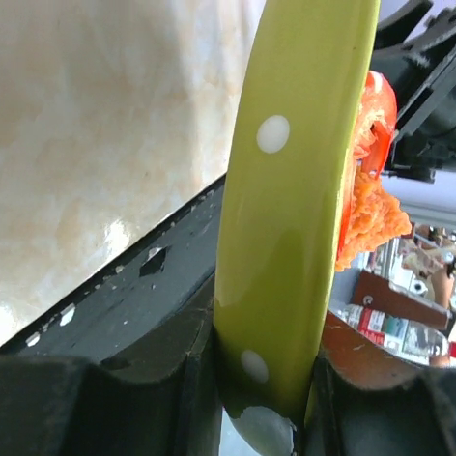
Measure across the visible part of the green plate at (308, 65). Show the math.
Actual span ~ 2.4 cm
Opposite edges: (224, 193), (340, 213)
Span in the image = sqrt((340 - 224)**2 + (213 - 193)**2) = 118 px
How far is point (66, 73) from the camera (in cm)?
16.4
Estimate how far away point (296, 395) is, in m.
0.089
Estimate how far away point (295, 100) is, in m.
0.078
